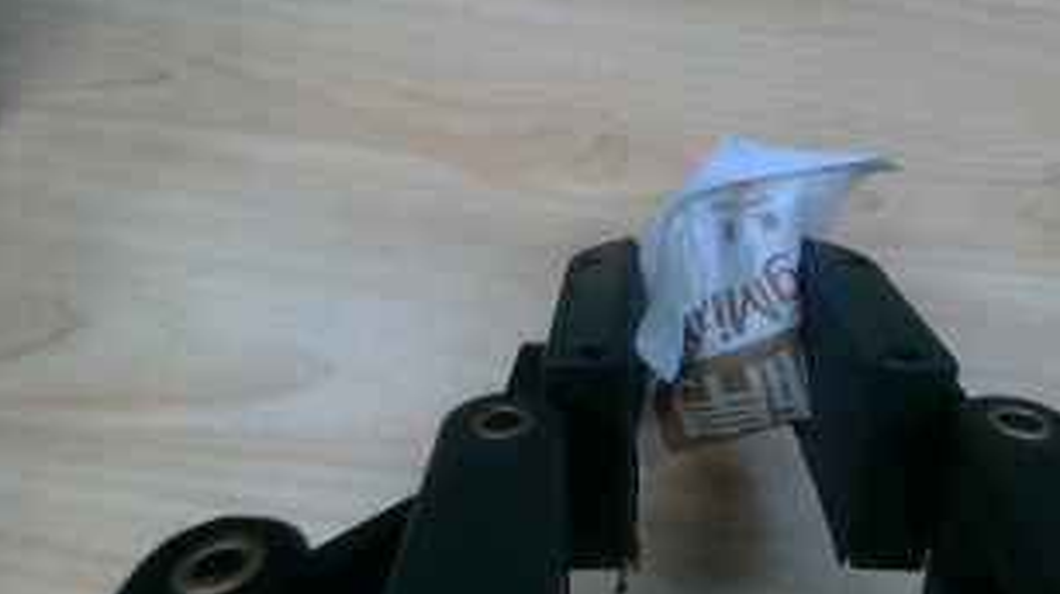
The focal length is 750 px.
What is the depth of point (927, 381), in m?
0.073
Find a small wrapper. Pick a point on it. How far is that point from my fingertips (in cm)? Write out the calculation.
Where the fingertips would meet: at (700, 316), depth ≈ 11.2 cm
Small wrapper: at (757, 202), depth ≈ 9.0 cm
Forward = object depth - fingertip depth = 9.0 - 11.2 = -2.2 cm
Right of the fingertips ≈ 0.5 cm
Down from the fingertips ≈ -1.5 cm
Straight-line distance = sqrt(forward^2 + right^2 + down^2) = sqrt((-2.2)^2 + 0.5^2 + (-1.5)^2) = 2.7 cm
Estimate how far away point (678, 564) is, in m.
0.117
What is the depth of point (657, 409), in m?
0.091
